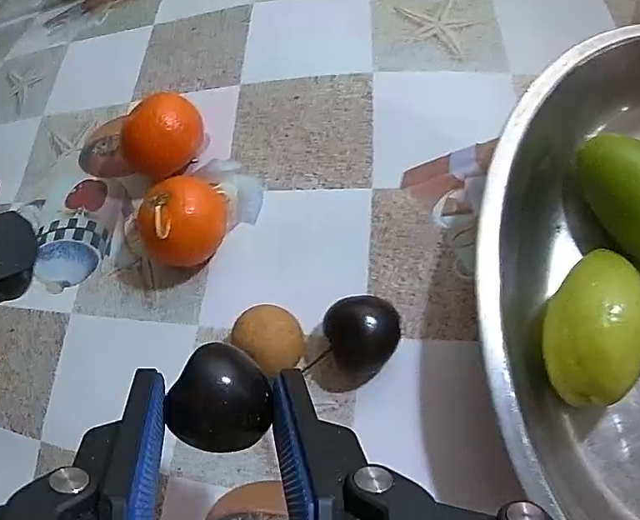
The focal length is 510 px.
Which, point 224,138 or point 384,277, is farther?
point 224,138

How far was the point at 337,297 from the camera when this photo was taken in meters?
0.196

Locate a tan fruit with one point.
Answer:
(267, 337)

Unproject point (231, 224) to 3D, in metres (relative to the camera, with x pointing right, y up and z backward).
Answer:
(-0.038, 0.015, -0.218)

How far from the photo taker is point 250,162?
23.0 cm

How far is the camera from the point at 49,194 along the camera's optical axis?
25.0cm

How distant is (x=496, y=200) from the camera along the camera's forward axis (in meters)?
0.163

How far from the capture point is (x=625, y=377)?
0.135 meters

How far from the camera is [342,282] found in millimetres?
198

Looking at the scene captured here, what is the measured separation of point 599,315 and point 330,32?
188mm

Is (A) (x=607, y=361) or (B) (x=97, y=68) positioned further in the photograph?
(B) (x=97, y=68)

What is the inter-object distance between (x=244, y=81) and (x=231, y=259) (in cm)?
9.7

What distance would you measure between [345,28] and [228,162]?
95mm

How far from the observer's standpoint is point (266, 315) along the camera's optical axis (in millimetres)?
176

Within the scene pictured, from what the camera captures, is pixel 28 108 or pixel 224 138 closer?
pixel 224 138

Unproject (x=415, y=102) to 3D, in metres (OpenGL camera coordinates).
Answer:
(0.045, 0.070, -0.221)

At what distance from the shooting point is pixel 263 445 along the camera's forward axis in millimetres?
179

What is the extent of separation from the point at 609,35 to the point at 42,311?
0.291 meters
